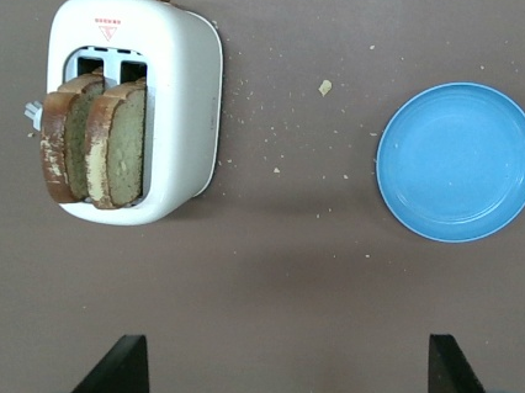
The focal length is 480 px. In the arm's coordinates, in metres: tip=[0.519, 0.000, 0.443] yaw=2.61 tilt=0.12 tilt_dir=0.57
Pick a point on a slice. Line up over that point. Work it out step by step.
Slice: pixel (116, 118)
Going straight down, the gripper lands at: (331, 143)
Error right in the image ≈ -0.169 m
Error up in the image ≈ 0.056 m
Image right, in the arm's axes = (cos(yaw), sin(yaw)) = (cos(2.61), sin(2.61)) = (-0.862, 0.507)
Image up, in the arm's axes = (-sin(yaw), cos(yaw)) = (-0.507, -0.862)
Move = error right · image right + error up · image up = -0.169 · (-0.862, 0.507) + 0.056 · (-0.507, -0.862) = (0.117, -0.134) m
Target = tip + move = (0.519, 0.000) + (0.117, -0.134) = (0.636, -0.134) m
Length of the move = √(0.117² + (-0.134)²) = 0.178 m
Lined up before the move (within 0.02 m)? 0.178 ≥ 0.02, so no
